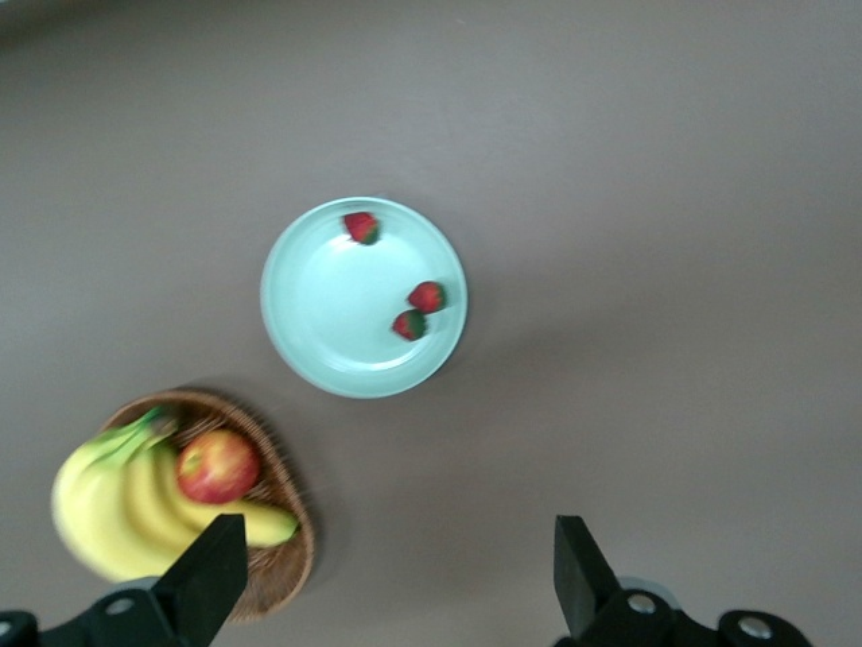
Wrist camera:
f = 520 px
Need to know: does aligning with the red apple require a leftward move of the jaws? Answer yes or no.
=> Yes.
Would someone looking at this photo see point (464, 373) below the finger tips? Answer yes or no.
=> No.
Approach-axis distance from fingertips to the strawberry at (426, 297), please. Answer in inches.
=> 14 in.
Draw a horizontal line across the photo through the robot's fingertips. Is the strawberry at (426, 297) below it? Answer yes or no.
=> No.
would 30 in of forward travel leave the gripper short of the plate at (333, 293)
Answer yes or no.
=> No.
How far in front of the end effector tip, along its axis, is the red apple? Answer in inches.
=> 13 in.
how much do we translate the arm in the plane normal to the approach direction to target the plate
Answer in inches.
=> 4 in left, then 3 in up.
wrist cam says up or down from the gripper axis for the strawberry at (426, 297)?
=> Up.
